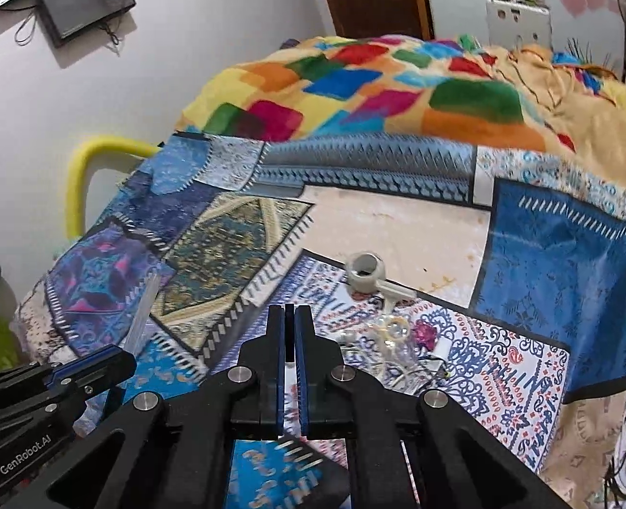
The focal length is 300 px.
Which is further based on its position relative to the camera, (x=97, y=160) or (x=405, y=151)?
(x=97, y=160)

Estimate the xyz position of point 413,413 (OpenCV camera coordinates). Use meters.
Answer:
(0.028, 0.042, 0.068)

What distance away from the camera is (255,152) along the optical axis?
0.574m

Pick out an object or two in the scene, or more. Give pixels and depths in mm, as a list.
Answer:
- pink wrapper [425,333]: 239 mm
- pen [143,309]: 346 mm
- tape roll [367,271]: 286 mm

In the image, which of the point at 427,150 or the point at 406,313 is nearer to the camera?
the point at 406,313

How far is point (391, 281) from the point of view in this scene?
288mm

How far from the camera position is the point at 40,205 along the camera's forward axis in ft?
2.474

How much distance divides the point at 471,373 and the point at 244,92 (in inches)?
26.57

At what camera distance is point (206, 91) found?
0.661 meters

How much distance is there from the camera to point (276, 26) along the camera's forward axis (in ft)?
5.418

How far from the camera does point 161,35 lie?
38.76 inches

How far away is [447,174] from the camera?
1.148 feet

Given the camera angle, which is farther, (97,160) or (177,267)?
(97,160)

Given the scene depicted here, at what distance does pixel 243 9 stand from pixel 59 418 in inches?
80.88

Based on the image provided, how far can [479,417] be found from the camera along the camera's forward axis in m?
0.187

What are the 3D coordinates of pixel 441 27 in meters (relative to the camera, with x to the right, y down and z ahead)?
(0.843, -1.365, 1.308)

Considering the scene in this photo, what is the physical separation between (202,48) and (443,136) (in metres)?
1.477

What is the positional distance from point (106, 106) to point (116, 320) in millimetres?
1068
